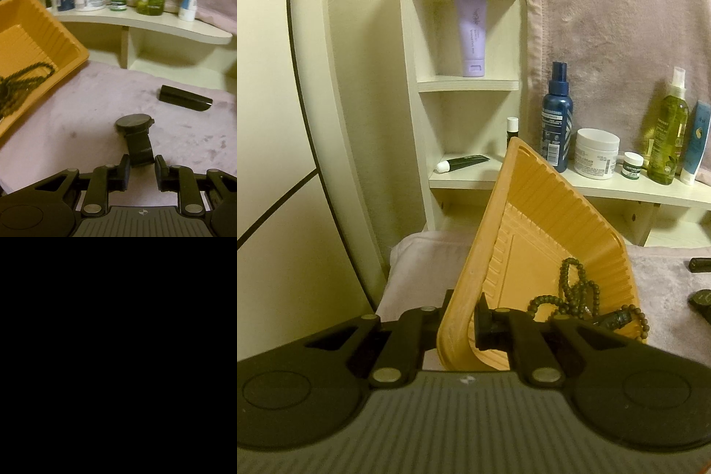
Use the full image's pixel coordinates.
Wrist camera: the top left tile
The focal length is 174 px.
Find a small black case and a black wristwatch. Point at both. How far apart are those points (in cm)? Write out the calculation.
Small black case: pixel (185, 97), depth: about 24.1 cm
Black wristwatch: pixel (135, 124), depth: about 18.4 cm
Difference across the image: about 7.7 cm
Depth difference = 24.1 - 18.4 = 5.7 cm
Total distance = sqrt(difference across the image^2 + depth difference^2) = sqrt(7.7^2 + 5.7^2) = 9.6 cm
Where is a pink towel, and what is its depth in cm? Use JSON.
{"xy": [88, 105], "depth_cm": 23.7}
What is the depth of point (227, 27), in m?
0.246
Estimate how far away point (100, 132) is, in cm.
21.0
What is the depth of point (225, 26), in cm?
24.7
